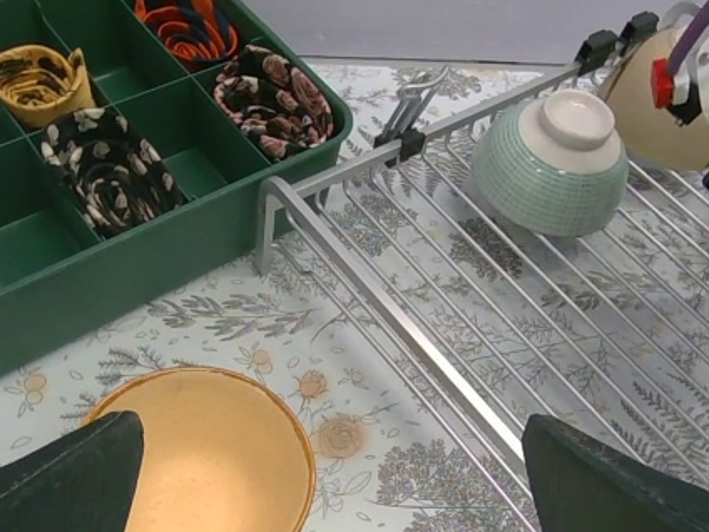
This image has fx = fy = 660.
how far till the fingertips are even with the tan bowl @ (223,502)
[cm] 6 cm
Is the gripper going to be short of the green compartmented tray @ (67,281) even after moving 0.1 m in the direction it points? yes
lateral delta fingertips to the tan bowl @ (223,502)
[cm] left 5 cm
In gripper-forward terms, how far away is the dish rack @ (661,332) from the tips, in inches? 9 in
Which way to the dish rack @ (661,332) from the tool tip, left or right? right
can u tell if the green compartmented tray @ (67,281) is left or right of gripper left
